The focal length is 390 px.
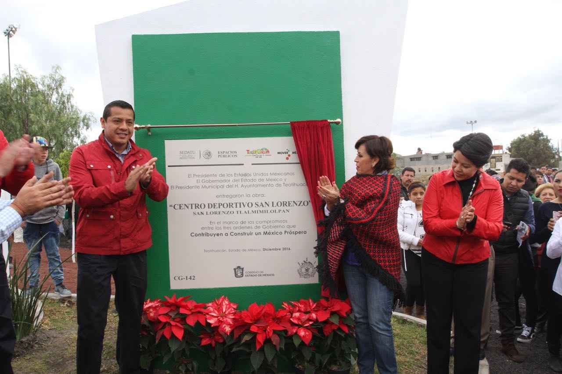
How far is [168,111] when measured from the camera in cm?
325

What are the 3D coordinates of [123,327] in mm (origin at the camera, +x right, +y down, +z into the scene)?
(-1117, 997, 2801)

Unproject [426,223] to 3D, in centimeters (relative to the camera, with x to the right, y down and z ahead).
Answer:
(104, 26, 281)

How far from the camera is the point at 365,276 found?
9.27 ft

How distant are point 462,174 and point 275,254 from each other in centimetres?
158

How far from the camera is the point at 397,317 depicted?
178 inches

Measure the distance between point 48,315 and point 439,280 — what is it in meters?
4.14

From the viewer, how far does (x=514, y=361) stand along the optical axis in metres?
3.54

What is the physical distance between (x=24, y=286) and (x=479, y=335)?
3762 millimetres

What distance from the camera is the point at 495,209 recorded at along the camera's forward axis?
8.96 ft

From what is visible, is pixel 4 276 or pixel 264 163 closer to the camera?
pixel 4 276

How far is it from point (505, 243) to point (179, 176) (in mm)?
2945

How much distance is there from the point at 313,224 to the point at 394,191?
2.68 ft

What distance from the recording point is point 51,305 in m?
4.70

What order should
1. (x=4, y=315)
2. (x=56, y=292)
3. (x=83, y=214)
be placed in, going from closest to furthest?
(x=4, y=315) → (x=83, y=214) → (x=56, y=292)

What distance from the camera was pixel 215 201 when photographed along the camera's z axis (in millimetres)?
3279

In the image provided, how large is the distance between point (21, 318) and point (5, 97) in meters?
24.2

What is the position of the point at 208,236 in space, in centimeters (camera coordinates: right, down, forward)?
(-61, 41, 329)

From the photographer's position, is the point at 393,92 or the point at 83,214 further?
the point at 393,92

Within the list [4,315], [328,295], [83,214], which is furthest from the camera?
[328,295]

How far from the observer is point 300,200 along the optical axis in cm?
330

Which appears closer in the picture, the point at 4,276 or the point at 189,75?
the point at 4,276

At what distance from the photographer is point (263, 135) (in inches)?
130
